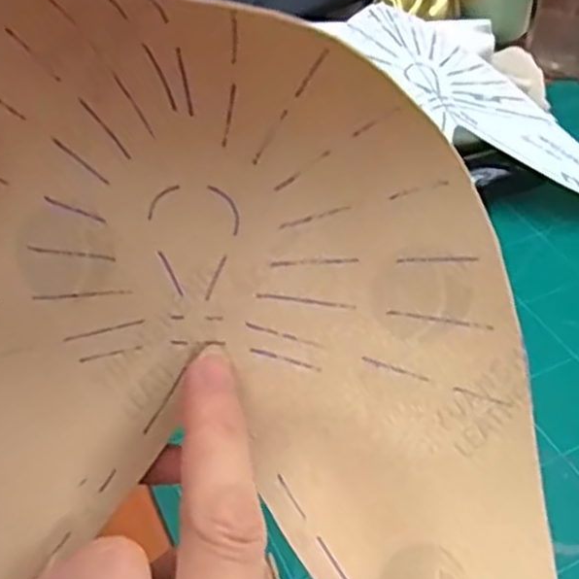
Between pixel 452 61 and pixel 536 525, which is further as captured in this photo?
pixel 452 61

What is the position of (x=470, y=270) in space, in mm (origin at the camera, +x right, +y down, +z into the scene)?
(47, -5, 193)

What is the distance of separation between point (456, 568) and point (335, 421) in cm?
5.6

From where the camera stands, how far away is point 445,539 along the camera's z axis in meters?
0.208

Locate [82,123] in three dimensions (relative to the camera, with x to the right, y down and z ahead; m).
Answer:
(-0.054, -0.043, 0.204)

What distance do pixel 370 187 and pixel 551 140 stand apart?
37.5cm

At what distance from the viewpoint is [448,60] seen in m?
0.548

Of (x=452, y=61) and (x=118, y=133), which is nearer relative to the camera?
(x=118, y=133)

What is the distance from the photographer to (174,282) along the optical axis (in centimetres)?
20.7

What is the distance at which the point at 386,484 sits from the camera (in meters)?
0.210

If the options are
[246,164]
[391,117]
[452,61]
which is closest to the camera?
[391,117]

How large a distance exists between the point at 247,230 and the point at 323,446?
0.064m

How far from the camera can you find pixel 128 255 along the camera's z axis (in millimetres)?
206

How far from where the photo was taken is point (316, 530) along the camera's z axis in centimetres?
20.9

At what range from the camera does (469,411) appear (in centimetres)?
20.7

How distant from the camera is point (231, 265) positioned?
20.4cm

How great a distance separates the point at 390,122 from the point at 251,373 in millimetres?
79

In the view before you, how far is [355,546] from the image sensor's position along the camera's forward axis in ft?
0.684

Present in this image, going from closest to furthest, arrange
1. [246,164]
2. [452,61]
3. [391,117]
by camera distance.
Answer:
1. [391,117]
2. [246,164]
3. [452,61]

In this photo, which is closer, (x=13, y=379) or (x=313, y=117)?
(x=313, y=117)

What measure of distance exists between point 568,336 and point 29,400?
317mm

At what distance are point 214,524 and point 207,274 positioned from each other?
6.7 centimetres

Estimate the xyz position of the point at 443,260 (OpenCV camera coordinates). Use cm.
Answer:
(4.0, -0.7, 19.4)
